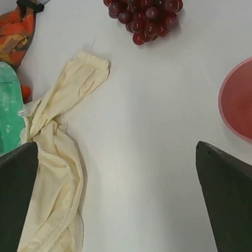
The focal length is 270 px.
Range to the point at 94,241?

15.7 inches

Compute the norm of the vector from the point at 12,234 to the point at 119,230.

11.3 inches

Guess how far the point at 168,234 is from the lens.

13.6 inches

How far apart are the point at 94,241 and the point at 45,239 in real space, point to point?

2.8 inches

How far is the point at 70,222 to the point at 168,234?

5.9 inches

